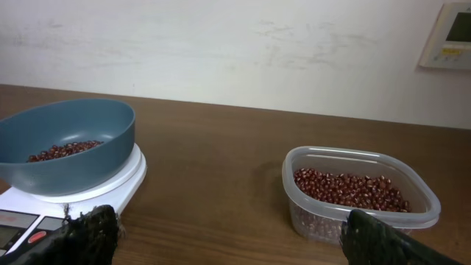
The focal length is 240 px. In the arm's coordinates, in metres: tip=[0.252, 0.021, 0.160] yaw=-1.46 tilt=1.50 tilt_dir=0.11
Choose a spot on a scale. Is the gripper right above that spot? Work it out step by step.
Scale: at (32, 213)
Going straight down, the gripper lands: below the picture
Offset right in the picture: about -0.230 m
Offset up in the picture: about 0.127 m
Picture right, in the arm's axes = (cos(yaw), sin(yaw)) = (cos(-1.46), sin(-1.46)) = (0.111, -0.994)
Picture up, in the arm's axes = (-sin(yaw), cos(yaw)) = (0.994, 0.111)
Move = offset right * picture right + offset up * picture up = -0.230 * (0.111, -0.994) + 0.127 * (0.994, 0.111) = (0.101, 0.243) m
New position = tip + move = (0.252, 0.021) + (0.101, 0.243) = (0.353, 0.264) m
Distance to move = sqrt(0.101^2 + 0.243^2) = 0.263 m
Lined up (within 0.02 m)? 0.263 >= 0.02, so no
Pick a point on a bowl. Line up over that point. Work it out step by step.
Bowl: at (62, 122)
Going straight down, the gripper lands: below the picture
Offset right in the picture: about -0.258 m
Offset up in the picture: about 0.251 m
Picture right, in the arm's axes = (cos(yaw), sin(yaw)) = (cos(-1.46), sin(-1.46)) = (0.111, -0.994)
Picture up, in the arm's axes = (-sin(yaw), cos(yaw)) = (0.994, 0.111)
Move = offset right * picture right + offset up * picture up = -0.258 * (0.111, -0.994) + 0.251 * (0.994, 0.111) = (0.221, 0.284) m
New position = tip + move = (0.252, 0.021) + (0.221, 0.284) = (0.473, 0.305) m
Distance to move = sqrt(0.221^2 + 0.284^2) = 0.360 m
Lined up to begin with (within 0.02 m)? 0.360 >= 0.02, so no
